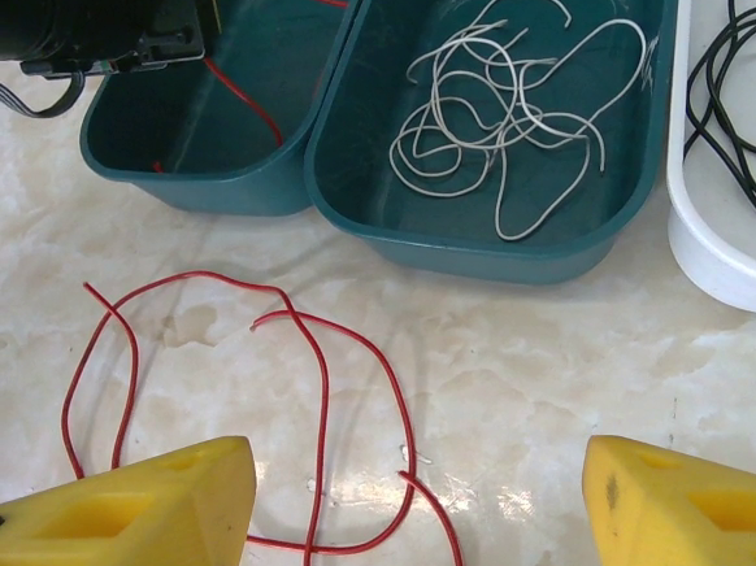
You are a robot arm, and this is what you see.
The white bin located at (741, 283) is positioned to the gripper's right.
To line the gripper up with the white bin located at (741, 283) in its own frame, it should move 0.132 m right and 0.022 m down.
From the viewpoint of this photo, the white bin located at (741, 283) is 0.206 m away.
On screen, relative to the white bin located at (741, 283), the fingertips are lower.
